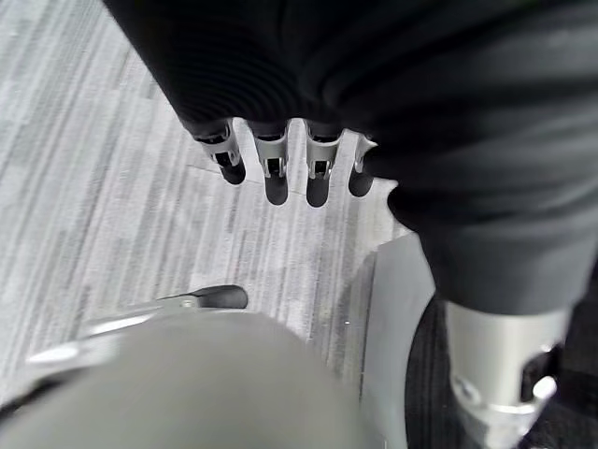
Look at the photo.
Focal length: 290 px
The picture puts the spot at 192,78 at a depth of 0.08 meters.
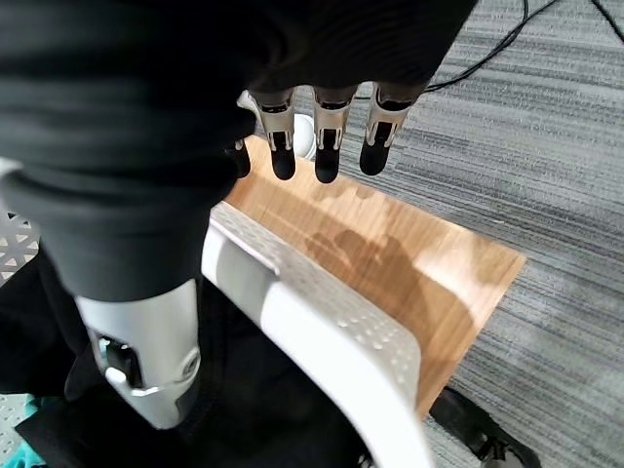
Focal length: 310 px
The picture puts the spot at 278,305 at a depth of 0.10 meters.
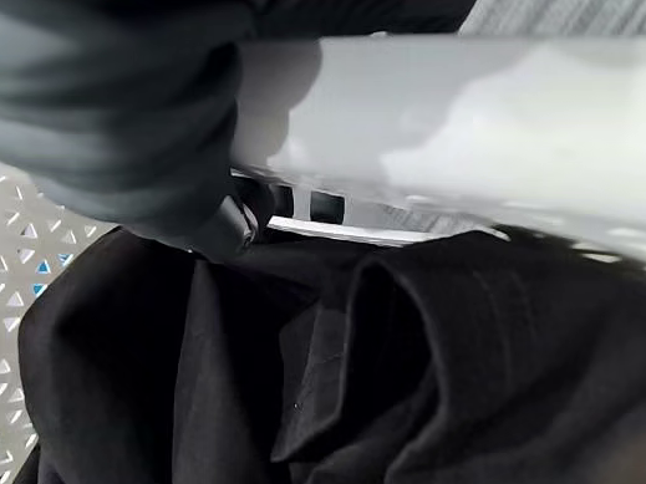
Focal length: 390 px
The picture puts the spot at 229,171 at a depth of 0.08 meters.
